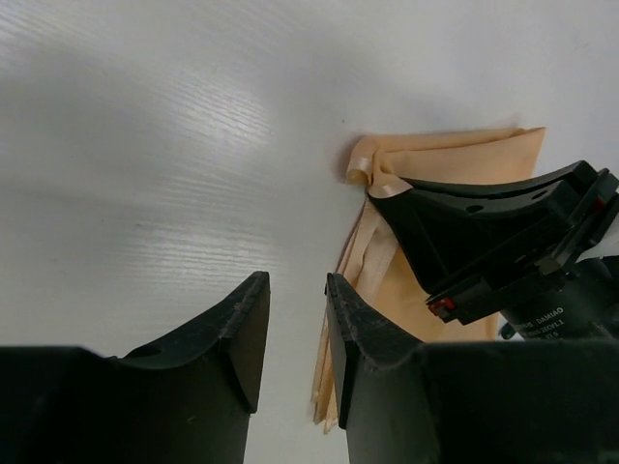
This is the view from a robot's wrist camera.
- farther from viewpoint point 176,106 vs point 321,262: Point 321,262.
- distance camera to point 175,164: 18.7 centimetres.
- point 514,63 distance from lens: 31.2 centimetres.
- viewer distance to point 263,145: 21.0 centimetres.
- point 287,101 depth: 20.9 centimetres.
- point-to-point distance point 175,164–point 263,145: 4.9 centimetres.
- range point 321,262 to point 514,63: 23.4 centimetres.
